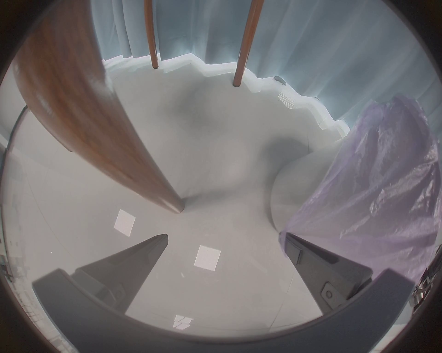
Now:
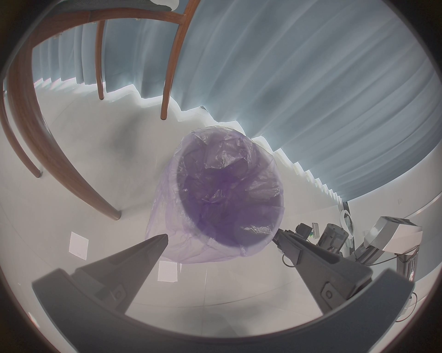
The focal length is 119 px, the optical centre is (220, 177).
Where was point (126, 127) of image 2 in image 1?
[191, 93]
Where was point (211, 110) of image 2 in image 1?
[291, 80]
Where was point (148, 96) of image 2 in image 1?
[214, 62]
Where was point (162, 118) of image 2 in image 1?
[235, 84]
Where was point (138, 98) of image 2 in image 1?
[201, 66]
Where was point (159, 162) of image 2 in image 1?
[241, 135]
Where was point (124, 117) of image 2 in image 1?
[187, 83]
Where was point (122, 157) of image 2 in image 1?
[188, 126]
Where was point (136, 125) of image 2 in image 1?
[204, 91]
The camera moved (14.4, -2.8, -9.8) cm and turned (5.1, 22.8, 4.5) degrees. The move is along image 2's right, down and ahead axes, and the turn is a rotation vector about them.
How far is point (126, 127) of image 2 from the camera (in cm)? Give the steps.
In image 1: (191, 93)
Lens distortion: too large to triangulate
Depth ~ 38.1 cm
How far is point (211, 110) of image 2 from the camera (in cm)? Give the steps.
In image 1: (291, 80)
Lens distortion: too large to triangulate
Depth ~ 57.8 cm
